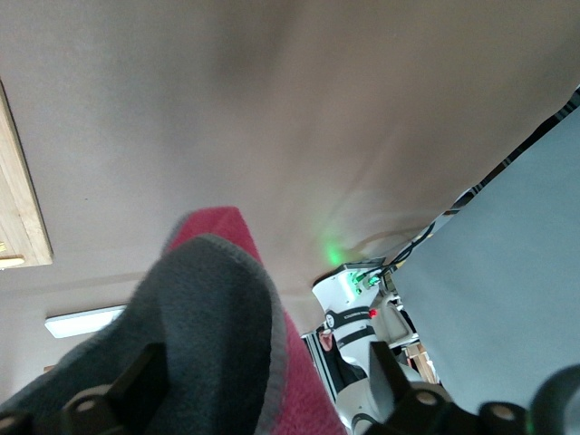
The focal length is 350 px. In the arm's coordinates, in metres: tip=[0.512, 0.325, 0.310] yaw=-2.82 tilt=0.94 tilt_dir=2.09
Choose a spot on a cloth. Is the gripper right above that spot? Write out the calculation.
Cloth: at (217, 308)
Where the gripper would land: (240, 233)
Gap right in the image ≈ -0.018 m
Gap up in the image ≈ 0.016 m, after correcting for the viewing angle (in raw pixels, the point is below the landing spot)
Image right, in the arm's axes = (cos(yaw), sin(yaw)) = (cos(-2.82), sin(-2.82)) = (-0.949, -0.316)
Image up, in the arm's axes = (-sin(yaw), cos(yaw)) = (0.316, -0.949)
Move = gap right × image right + gap up × image up = -0.018 × (-0.949, -0.316) + 0.016 × (0.316, -0.949) = (0.022, -0.009) m
New position = tip + move = (0.512, 0.325) + (0.022, -0.009) = (0.534, 0.316) m
Length of the move = √(0.022² + (-0.009)²) = 0.024 m
Lined up (within 0.02 m)? 0.024 ≥ 0.02, so no
